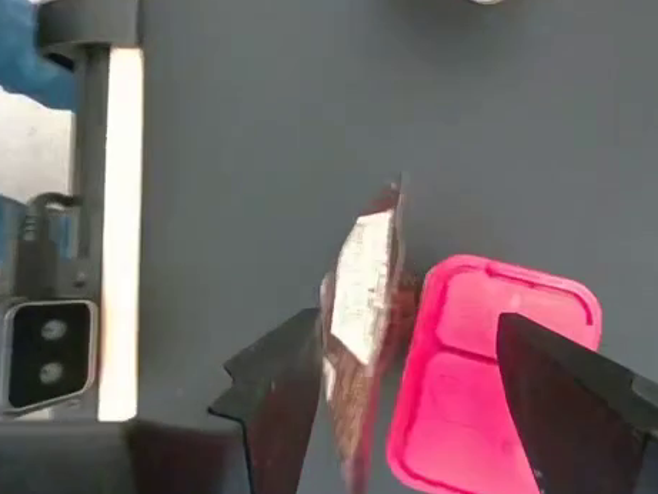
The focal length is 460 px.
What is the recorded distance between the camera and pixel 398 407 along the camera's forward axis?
12.6cm

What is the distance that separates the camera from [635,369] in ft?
0.61

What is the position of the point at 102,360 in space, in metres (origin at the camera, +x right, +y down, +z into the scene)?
(-0.108, 0.055, 0.232)

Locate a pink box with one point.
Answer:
(491, 374)

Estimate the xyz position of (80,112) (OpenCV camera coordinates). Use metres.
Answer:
(-0.125, -0.068, 0.246)

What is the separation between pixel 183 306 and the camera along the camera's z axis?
0.750 ft

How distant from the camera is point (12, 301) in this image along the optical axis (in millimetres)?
191

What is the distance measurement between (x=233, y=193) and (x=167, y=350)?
82mm

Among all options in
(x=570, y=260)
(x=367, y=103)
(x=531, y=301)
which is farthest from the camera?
(x=367, y=103)

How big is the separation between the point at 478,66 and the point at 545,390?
171mm

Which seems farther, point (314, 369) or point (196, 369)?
point (196, 369)

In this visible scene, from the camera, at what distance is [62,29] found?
0.24 meters

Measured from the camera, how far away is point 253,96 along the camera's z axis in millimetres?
227

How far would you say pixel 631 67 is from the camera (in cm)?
19.2

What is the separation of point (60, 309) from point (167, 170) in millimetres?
78

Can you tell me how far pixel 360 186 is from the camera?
214mm

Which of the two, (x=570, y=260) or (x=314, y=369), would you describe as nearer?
(x=314, y=369)

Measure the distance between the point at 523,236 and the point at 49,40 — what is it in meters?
0.25
